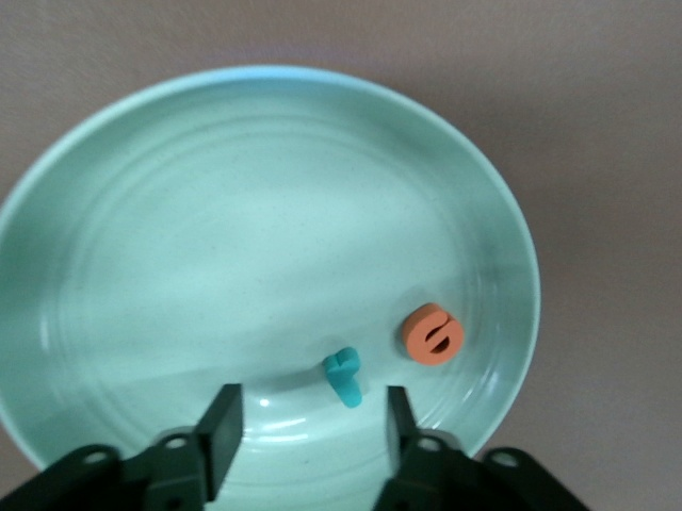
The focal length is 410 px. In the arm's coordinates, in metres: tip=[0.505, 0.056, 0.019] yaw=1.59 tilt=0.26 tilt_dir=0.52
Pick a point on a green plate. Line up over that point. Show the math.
Green plate: pixel (128, 266)
Going straight down, the gripper lands at: (312, 376)
Error right in the image ≈ -0.066 m
Error up in the image ≈ 0.058 m
Image right, in the arm's axes = (cos(yaw), sin(yaw)) = (cos(1.59), sin(1.59)) = (-0.019, 1.000)
Image up, in the arm's axes = (-sin(yaw), cos(yaw)) = (-1.000, -0.019)
Move = error right × image right + error up × image up = -0.066 × (-0.019, 1.000) + 0.058 × (-1.000, -0.019) = (-0.057, -0.067) m
Target = tip + move = (0.505, 0.056) + (-0.057, -0.067) = (0.448, -0.011) m
Distance to move = √((-0.057)² + (-0.067)²) = 0.088 m
Lined up to begin with (within 0.02 m)? 0.088 ≥ 0.02, so no
